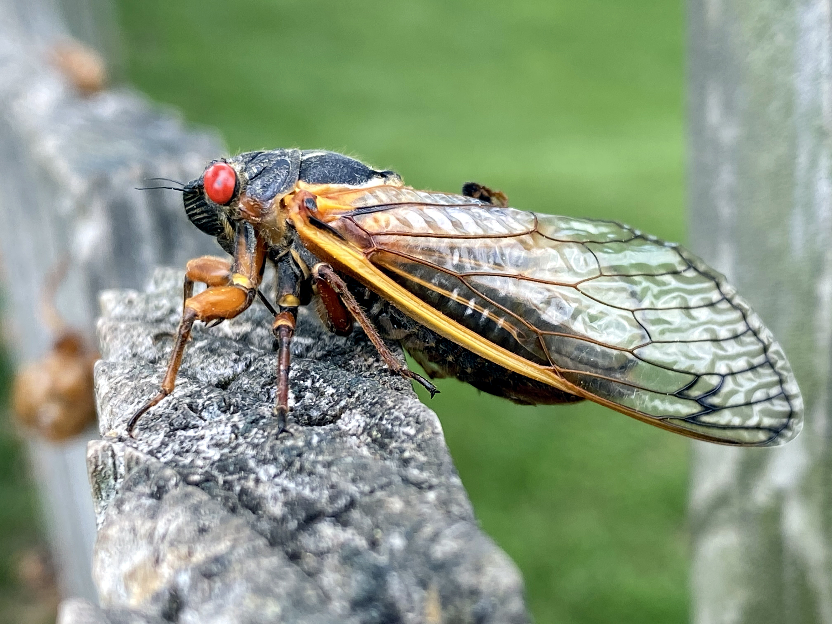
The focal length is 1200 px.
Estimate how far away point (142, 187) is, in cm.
8.5
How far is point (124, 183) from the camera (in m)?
0.08
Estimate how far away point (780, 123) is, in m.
0.08
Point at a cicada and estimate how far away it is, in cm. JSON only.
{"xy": [488, 294], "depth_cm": 7.4}
